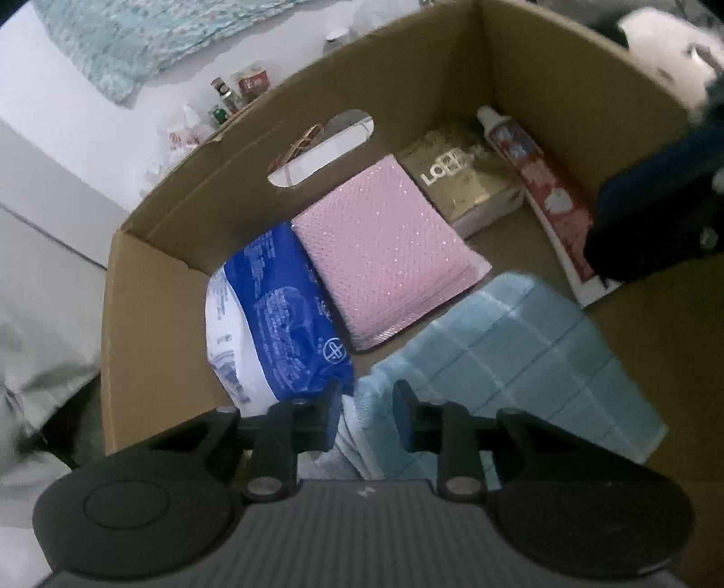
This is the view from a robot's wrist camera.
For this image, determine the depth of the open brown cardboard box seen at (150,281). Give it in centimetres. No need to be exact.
Approximately 19 cm

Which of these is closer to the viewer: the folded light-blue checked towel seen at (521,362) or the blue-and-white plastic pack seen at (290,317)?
The folded light-blue checked towel

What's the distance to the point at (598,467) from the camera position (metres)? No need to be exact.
Approximately 0.06 m

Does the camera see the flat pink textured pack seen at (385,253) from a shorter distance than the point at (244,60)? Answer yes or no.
Yes

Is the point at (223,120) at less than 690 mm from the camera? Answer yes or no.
No

